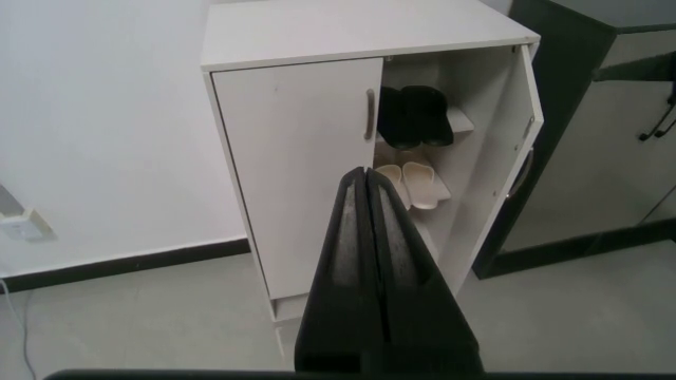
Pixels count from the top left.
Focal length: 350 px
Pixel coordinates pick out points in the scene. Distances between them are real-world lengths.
1. How much distance lies between pixel <614, 168> and pixel <552, 348>, point to point?
600 millimetres
2. Of pixel <251, 200> and pixel <552, 348>, which is a longer way from the camera?
pixel <552, 348>
3. Which is nearer to the camera, would you say: pixel <614, 168> or pixel <265, 94>?
pixel <265, 94>
4. Tell me the distance from the viewpoint to pixel <185, 360>.
1070 millimetres
5. Along the viewing direction, how far away is pixel <126, 32>?
744 millimetres
6. Tell me if pixel <431, 39> is beyond 440 millimetres from the camera. Return a boolean.
true
